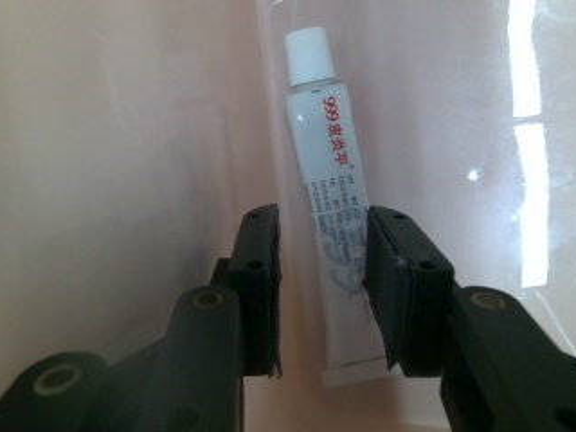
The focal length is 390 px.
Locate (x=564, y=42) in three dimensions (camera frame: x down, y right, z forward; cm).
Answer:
(-5.6, 8.9, 12.4)

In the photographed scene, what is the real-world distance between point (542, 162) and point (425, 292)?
9.1 centimetres

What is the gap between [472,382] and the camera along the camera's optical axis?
64 mm

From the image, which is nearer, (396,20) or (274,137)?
(396,20)

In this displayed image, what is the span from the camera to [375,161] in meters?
0.149

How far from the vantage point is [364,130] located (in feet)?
0.483

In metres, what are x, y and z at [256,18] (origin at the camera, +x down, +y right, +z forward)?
(-0.074, -0.012, 0.147)

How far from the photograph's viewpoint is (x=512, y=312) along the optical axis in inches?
2.69

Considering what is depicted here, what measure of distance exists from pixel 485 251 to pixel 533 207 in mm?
22

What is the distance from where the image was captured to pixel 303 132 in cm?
10.7

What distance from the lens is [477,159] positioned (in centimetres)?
13.9

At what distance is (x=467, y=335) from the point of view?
6.6 centimetres

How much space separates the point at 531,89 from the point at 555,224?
1.87 inches

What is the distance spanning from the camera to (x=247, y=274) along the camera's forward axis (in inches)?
3.01

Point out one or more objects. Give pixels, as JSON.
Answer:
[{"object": "white tube", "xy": [332, 180]}]

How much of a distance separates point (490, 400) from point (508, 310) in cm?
1.9

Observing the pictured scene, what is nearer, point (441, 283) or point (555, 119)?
point (441, 283)
